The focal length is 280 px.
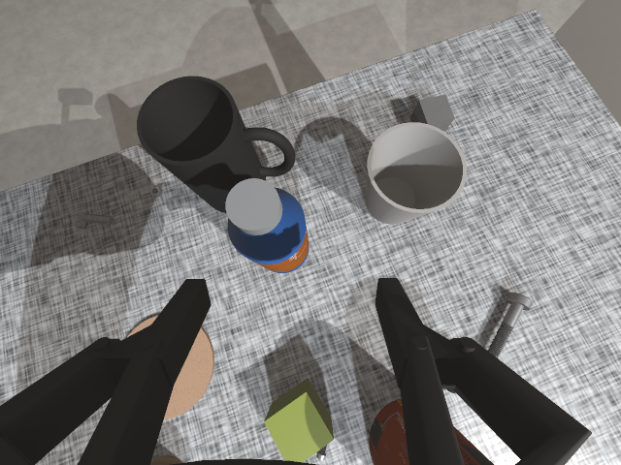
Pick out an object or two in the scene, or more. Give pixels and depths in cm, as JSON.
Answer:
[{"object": "cube", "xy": [434, 112], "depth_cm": 28.7}, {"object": "bottle", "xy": [261, 217], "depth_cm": 15.1}, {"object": "mug", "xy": [198, 130], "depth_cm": 25.6}, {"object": "bolt", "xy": [321, 453], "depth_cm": 24.1}, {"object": "nut", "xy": [153, 191], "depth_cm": 30.4}, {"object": "cup", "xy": [412, 172], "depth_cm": 28.0}]

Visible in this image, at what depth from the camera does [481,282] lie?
10.89 inches

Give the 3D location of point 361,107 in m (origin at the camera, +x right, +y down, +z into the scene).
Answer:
(0.059, -0.146, 0.324)

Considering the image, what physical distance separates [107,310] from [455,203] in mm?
375

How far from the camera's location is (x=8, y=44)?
1429 mm

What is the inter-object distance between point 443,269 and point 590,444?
189 mm

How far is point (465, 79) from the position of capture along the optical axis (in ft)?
1.079

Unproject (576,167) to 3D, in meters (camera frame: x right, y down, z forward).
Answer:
(0.289, -0.071, 0.301)

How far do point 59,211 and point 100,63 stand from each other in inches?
61.77

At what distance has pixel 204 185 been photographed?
22.2 cm

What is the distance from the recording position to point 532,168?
0.302 meters

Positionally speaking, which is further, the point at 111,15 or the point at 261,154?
the point at 111,15

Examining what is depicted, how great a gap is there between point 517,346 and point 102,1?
222.9cm

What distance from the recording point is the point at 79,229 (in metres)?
0.298

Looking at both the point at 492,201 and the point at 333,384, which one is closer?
the point at 333,384

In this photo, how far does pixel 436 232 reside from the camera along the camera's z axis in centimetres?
28.9

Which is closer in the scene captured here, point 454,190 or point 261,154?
point 454,190

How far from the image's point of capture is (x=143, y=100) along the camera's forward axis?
133.6 centimetres
